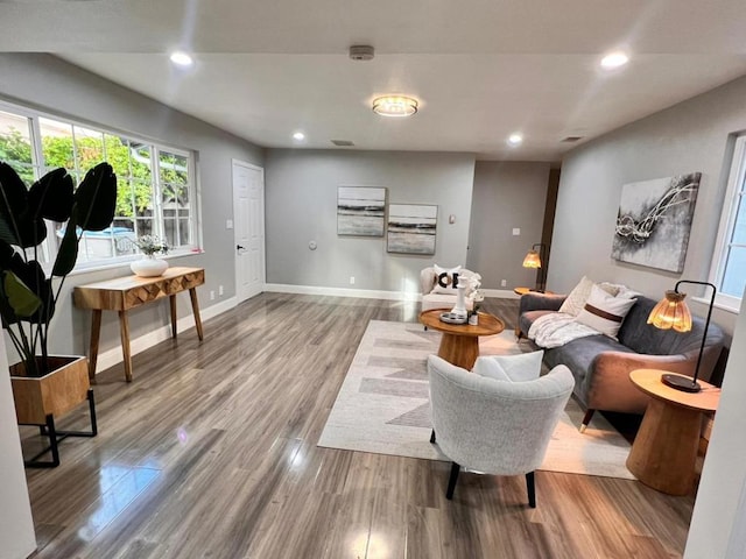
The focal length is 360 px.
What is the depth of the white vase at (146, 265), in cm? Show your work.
Endpoints: (130, 266), (168, 266)
Physical span ~ 36.1 cm
Apparent span = 168 - 130 = 38 px
Distance = focal length * physical span / apparent span = 360 * 36.1 / 38 = 342.0 cm
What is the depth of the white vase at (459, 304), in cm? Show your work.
Endpoints: (464, 287), (456, 317)
Physical span ~ 28.4 cm
Apparent span = sqrt((464 - 456)**2 + (317 - 287)**2) = 31 px
Distance = focal length * physical span / apparent span = 360 * 28.4 / 31 = 329.8 cm
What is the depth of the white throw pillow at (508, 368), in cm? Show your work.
Endpoints: (472, 371), (542, 364)
Physical span ~ 38.5 cm
Apparent span = sqrt((542 - 472)**2 + (371 - 364)**2) = 70 px
Distance = focal length * physical span / apparent span = 360 * 38.5 / 70 = 198.0 cm
